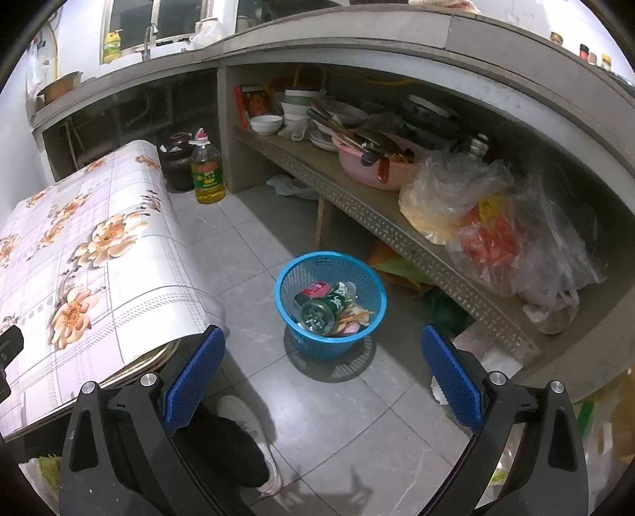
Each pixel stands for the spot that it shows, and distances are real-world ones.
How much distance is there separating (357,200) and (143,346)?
0.51 meters

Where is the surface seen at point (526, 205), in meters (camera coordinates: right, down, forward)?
(0.322, -0.088, 0.279)

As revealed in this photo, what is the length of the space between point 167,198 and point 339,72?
3.267 ft

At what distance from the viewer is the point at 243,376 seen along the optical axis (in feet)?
1.92

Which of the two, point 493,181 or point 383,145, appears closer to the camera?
point 493,181

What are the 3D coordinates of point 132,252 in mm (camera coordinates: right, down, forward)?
(-225, -11, 221)

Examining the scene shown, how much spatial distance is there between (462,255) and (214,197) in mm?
1108

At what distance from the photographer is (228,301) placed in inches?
29.27

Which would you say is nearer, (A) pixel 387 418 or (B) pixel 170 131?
(A) pixel 387 418

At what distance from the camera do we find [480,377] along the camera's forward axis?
6.7 centimetres

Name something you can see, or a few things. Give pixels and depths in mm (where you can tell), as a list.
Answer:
- crushed can (316, 316): 456 mm
- tiled floor (254, 254): 897 mm
- blue mesh basket (363, 278)

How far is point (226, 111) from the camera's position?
86.6 centimetres

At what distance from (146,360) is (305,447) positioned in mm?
506

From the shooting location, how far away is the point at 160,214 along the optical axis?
11.99 inches

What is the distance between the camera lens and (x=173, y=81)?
2.875ft

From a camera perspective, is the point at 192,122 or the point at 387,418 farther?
the point at 192,122

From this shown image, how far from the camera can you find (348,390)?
23.26 inches

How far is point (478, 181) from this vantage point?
0.38 metres
